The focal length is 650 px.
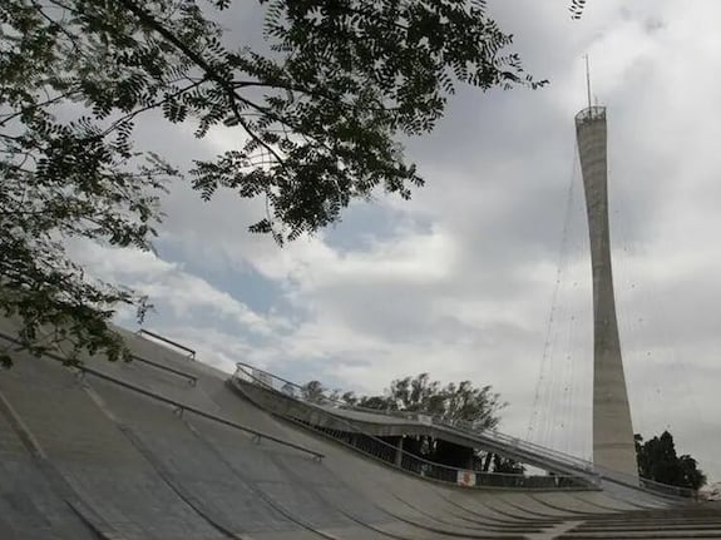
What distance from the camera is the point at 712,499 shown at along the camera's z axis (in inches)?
1771

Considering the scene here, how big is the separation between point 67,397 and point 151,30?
912cm

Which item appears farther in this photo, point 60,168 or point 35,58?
point 35,58

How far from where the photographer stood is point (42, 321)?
514cm

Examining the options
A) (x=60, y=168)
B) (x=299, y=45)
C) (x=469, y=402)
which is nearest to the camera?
(x=299, y=45)

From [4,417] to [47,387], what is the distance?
2014mm

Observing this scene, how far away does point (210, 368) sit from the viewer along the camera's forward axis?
23.3 metres

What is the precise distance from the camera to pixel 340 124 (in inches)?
170

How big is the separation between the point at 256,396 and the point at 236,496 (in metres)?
9.94

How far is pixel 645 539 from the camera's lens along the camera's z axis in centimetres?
1306

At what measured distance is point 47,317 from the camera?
17.0 ft

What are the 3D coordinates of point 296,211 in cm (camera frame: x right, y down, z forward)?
(-47, -43, 485)

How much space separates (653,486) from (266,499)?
113 feet

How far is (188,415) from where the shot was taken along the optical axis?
15382 mm

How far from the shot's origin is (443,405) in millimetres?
47171

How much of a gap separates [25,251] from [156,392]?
10.5 metres

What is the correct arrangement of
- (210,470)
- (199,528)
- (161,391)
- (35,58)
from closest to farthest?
1. (35,58)
2. (199,528)
3. (210,470)
4. (161,391)

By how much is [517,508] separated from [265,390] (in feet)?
35.7

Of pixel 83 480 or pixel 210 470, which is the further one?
pixel 210 470

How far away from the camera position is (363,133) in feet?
14.0

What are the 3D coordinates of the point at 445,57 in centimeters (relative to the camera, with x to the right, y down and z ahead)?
(47, -118, 360)

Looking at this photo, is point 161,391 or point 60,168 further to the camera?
point 161,391

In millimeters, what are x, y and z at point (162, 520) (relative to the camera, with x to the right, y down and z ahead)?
(-2917, 3704, 9817)
